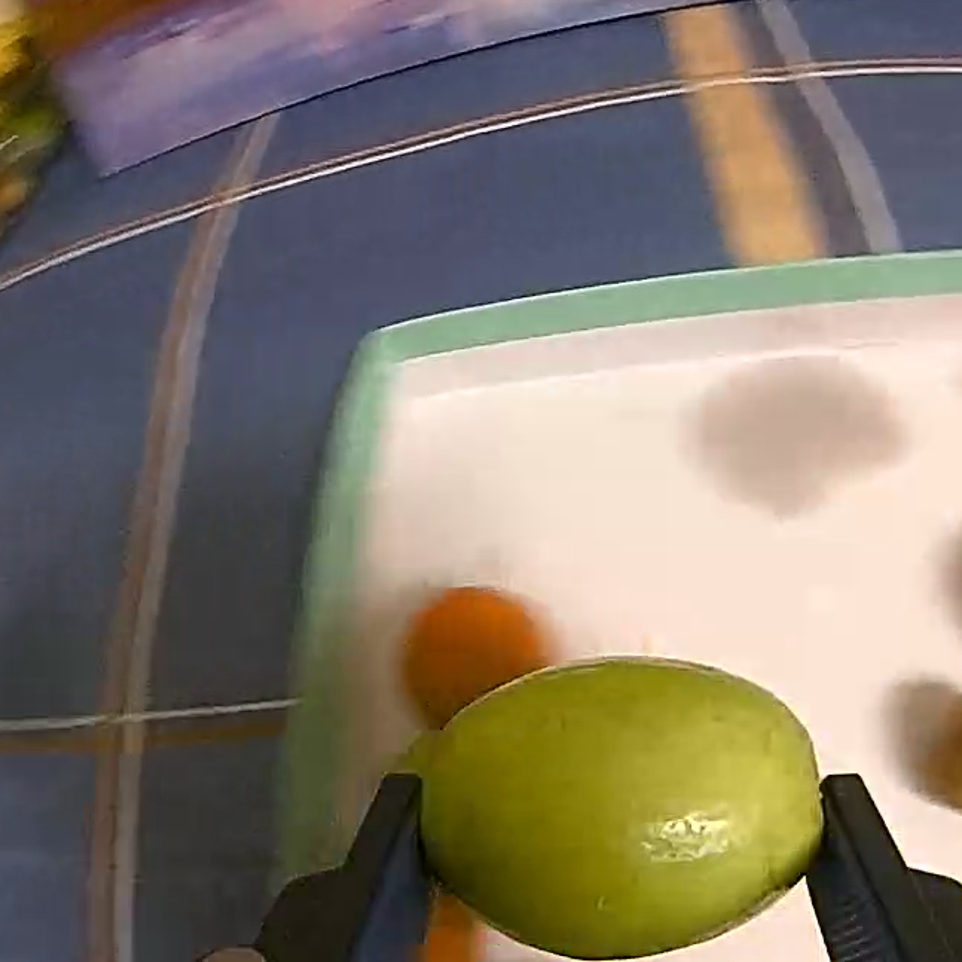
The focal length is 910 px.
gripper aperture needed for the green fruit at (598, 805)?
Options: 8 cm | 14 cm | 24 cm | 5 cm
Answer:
5 cm
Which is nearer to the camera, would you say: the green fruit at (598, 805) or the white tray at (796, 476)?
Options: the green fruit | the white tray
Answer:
the green fruit
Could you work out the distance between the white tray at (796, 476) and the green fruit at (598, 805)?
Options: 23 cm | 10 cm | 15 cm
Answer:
15 cm
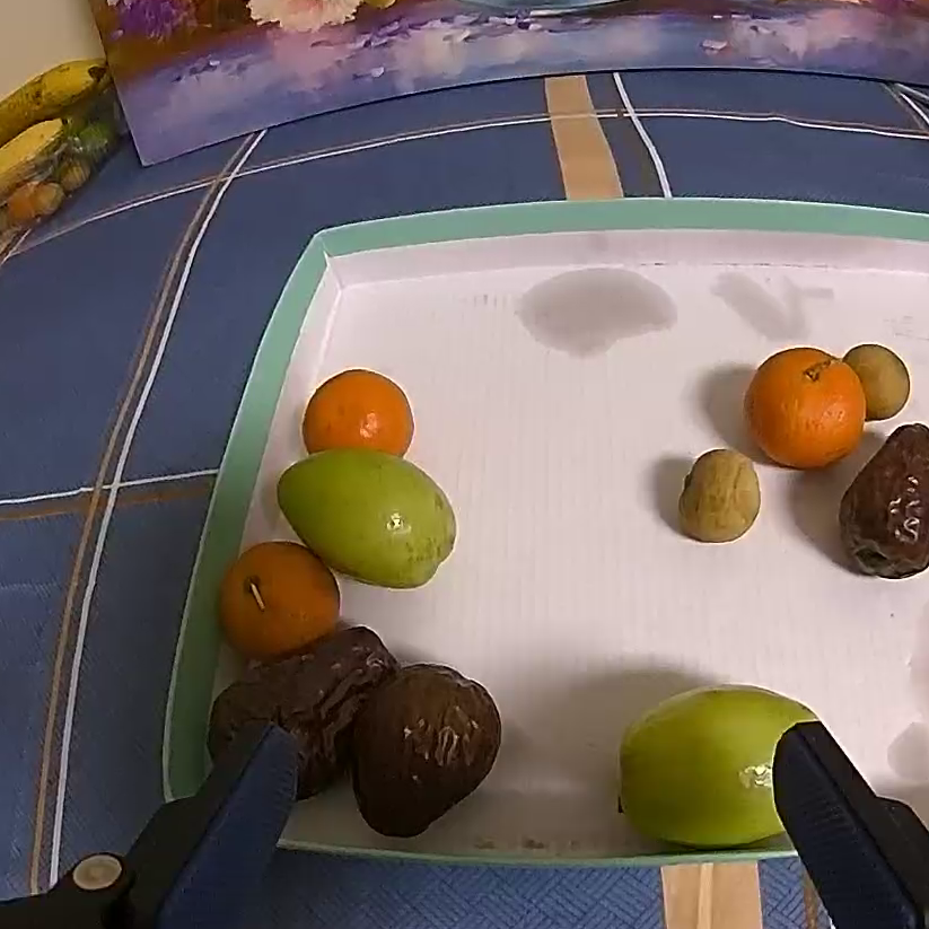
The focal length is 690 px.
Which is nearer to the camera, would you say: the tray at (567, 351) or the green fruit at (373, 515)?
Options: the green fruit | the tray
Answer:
the green fruit
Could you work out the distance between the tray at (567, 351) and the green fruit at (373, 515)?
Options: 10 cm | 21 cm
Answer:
10 cm
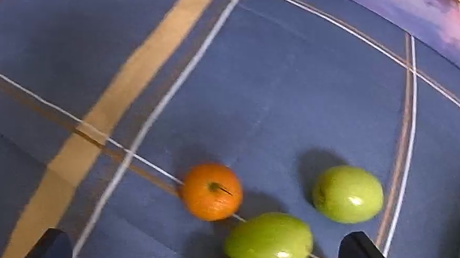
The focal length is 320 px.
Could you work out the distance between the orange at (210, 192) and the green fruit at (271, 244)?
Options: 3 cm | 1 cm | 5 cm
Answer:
5 cm
